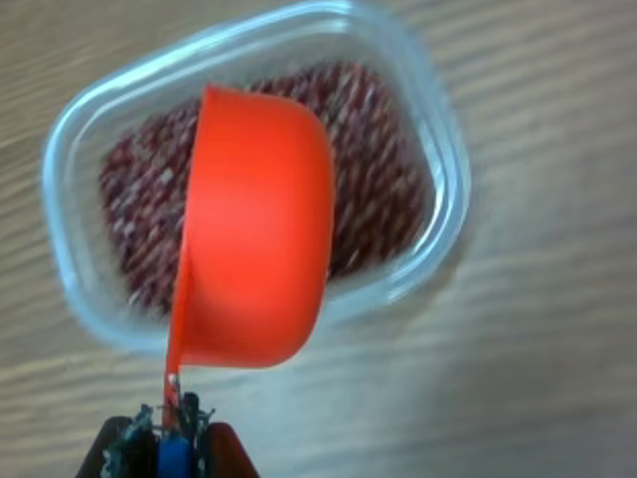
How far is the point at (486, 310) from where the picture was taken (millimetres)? 308 millimetres
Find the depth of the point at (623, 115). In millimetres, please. 307 millimetres
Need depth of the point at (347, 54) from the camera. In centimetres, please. 27.6 centimetres
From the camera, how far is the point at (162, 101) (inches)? 10.9 inches
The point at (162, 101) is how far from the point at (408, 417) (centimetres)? 17.5 centimetres
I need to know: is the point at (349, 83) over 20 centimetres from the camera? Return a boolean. true
